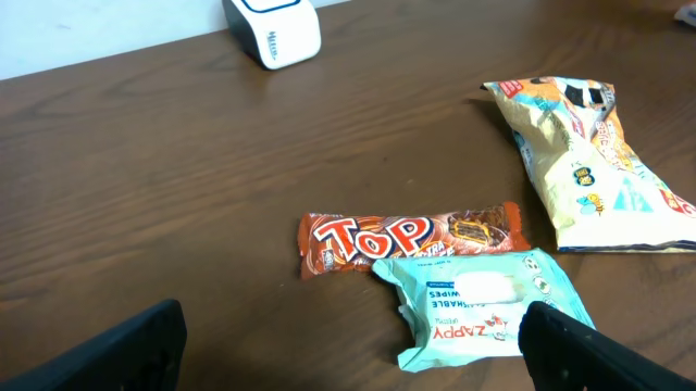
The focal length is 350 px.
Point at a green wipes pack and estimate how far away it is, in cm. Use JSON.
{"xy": [468, 294], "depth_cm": 21.0}
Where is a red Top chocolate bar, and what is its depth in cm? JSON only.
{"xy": [342, 242], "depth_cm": 25.7}
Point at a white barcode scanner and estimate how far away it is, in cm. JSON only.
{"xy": [274, 25], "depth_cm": 41.2}
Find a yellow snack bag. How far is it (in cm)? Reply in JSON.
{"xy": [617, 212], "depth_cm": 24.3}
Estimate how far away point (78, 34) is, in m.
0.437
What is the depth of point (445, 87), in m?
0.428
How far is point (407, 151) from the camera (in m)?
0.347
